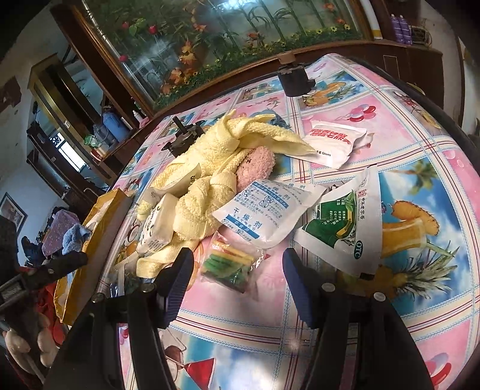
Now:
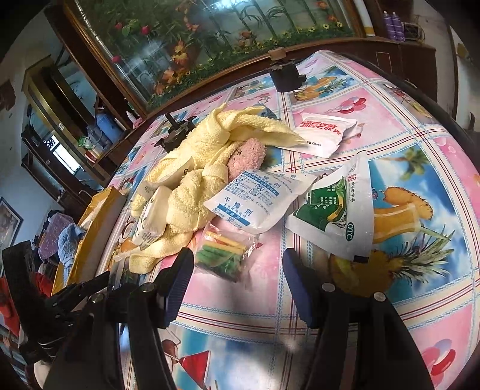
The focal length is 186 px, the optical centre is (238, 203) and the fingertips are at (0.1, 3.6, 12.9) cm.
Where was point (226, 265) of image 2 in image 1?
[234, 277]
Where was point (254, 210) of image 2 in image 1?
[263, 223]
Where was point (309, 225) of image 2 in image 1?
[318, 240]
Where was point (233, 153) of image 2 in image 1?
[242, 161]
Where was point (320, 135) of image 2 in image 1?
[330, 145]
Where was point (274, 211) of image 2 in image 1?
[283, 224]
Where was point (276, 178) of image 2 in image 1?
[286, 189]
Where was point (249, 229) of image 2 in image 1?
[258, 242]
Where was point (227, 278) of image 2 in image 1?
[235, 289]
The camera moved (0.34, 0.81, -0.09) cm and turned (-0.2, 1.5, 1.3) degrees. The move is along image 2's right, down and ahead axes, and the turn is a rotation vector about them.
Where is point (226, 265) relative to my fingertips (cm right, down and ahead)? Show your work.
In image 1: (234, 277)
Lens distortion: too large to triangulate
Depth ≈ 13.3 cm
Right of the camera ≈ -0.9 cm
Down from the camera ≈ 4.6 cm
From the fingertips = (right, down, depth) - fingertips = (-0.9, 4.6, 13.3) - (0.1, 3.6, 12.9) = (-1.0, 1.0, 0.4) cm
Would closing now pinch that exact spot? maybe
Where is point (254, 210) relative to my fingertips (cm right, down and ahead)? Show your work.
In image 1: (263, 223)
Lens distortion: small
Corrected for the turn = (263, 223) rotated by (0.2, -1.5, -1.3) degrees = (258, 222)
Disparity in y = 222 - 210 = 12 px
Pixels from centre = 222 - 203 = 19 px
Depth = (focal length * move down - pixels from centre * move ahead) / disparity = (186 * 0.81 - 19 * (-0.09)) / 12 = (150.66 - (-1.71)) / 12 = 152.37 / 12 = 12.7 cm
Right of the camera = (x - centre x) * depth / focal length = (254 - 238) * 12.7 / 186 = 1.1 cm
Down from the camera = (y - centre y) * depth / focal length = (210 - 203) * 12.7 / 186 = 0.5 cm
From the fingertips = (right, down, depth) - fingertips = (1.1, 0.5, 12.7) - (0.1, 3.6, 12.9) = (1.0, -3.1, -0.2) cm
Would closing now pinch that exact spot? no
